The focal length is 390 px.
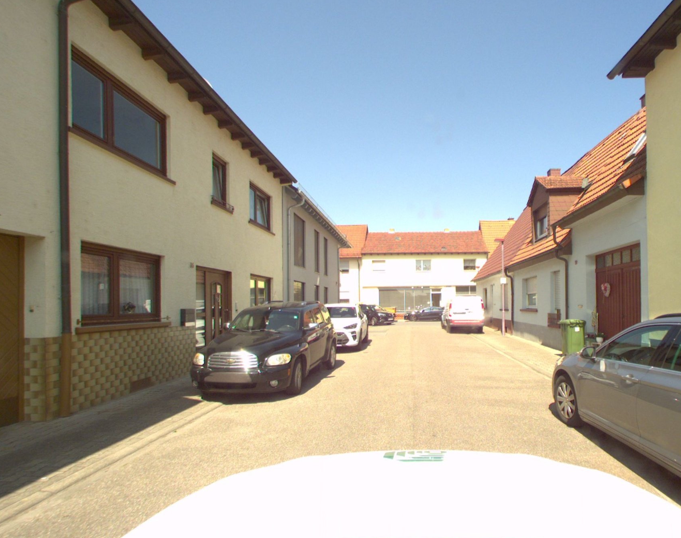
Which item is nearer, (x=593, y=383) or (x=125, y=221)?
(x=593, y=383)

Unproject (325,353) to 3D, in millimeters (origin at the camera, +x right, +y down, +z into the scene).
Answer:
(-277, 1865, 8707)

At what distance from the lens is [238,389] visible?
6.26 m

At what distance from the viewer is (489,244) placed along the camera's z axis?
38713mm

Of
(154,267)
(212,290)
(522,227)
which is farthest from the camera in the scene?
(522,227)

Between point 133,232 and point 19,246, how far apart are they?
1.85 m

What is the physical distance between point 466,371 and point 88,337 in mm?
6864

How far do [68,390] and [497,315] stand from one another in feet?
62.3

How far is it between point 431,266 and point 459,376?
101ft

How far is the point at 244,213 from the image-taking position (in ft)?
40.9

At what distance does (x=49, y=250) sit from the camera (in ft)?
20.3

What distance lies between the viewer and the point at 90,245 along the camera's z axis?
698cm

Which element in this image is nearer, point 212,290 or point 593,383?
point 593,383

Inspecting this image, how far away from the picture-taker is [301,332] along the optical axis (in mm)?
7579

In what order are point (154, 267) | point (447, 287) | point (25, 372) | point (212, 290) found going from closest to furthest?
point (25, 372)
point (154, 267)
point (212, 290)
point (447, 287)

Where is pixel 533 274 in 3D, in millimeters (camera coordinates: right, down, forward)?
(7574, 184, 14154)

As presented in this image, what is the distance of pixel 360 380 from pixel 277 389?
1987mm

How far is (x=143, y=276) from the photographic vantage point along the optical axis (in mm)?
8566

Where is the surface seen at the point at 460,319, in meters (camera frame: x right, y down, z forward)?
(6.16, 2.53, 18.89)

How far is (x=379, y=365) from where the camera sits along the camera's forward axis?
967 cm

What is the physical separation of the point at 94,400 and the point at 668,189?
34.3 ft

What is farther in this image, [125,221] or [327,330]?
[327,330]

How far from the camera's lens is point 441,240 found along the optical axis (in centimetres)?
3984
